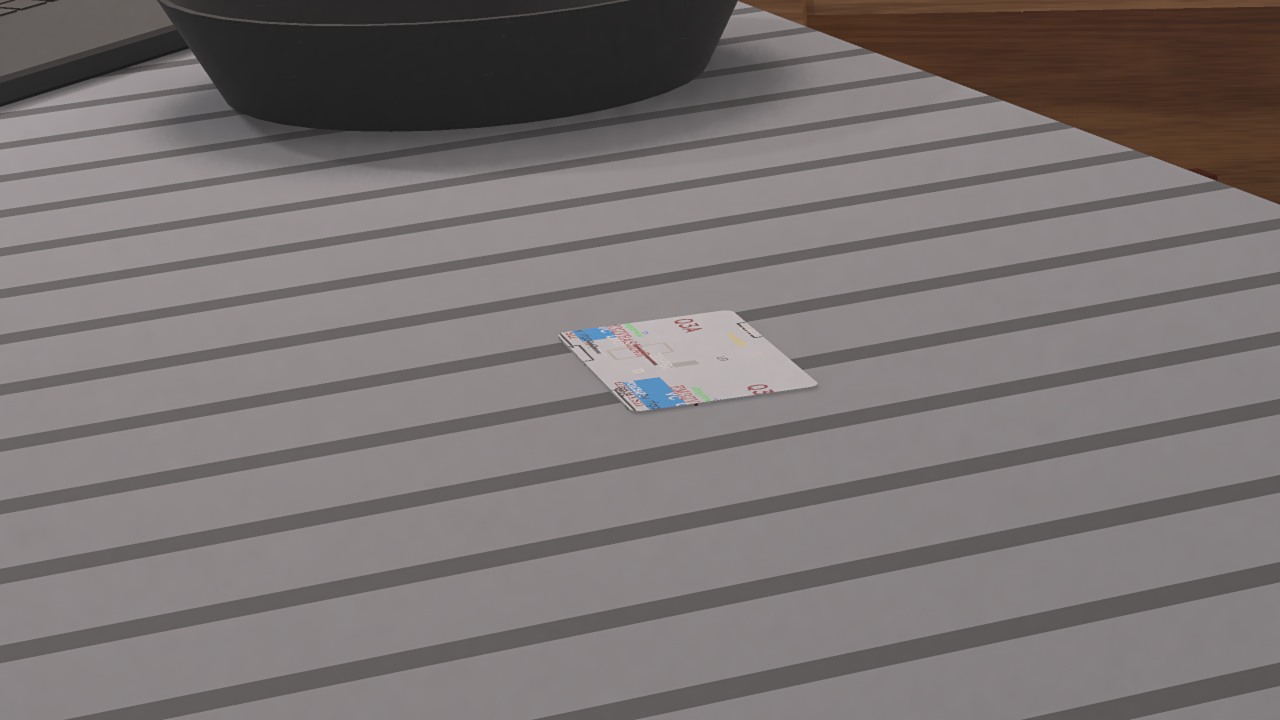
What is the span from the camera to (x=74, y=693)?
0.808 m

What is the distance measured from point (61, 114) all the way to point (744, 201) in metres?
0.334

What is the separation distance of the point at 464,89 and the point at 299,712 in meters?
0.564

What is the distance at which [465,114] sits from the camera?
4.374 ft

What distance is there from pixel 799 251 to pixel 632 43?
22.3 cm

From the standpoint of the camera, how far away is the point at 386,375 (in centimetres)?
103.4

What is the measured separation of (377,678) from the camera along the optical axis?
805 mm

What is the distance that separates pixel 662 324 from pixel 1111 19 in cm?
174.9

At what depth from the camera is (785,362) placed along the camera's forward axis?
1019 mm

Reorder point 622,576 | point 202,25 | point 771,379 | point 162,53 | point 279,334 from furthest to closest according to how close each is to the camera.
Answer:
point 162,53 → point 202,25 → point 279,334 → point 771,379 → point 622,576

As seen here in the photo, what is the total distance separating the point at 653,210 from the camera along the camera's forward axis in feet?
3.940

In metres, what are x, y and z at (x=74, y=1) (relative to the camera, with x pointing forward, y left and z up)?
(1.577, 0.248, 0.157)

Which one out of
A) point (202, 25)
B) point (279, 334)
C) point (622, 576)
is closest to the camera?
point (622, 576)

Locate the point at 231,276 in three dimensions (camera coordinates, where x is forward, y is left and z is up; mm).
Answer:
(1153, 131, 27)

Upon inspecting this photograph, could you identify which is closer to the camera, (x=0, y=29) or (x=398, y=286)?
(x=398, y=286)

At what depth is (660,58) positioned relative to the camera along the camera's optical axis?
4.450ft

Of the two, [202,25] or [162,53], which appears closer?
[202,25]

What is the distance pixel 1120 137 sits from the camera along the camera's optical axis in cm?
278.4

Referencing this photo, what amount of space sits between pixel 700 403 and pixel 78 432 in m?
0.173

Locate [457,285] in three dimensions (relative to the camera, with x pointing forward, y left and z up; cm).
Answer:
(112.5, 5.7, 2.3)

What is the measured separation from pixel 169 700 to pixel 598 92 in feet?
1.901

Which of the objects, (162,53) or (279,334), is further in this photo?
(162,53)

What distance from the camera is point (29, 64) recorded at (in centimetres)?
144.7
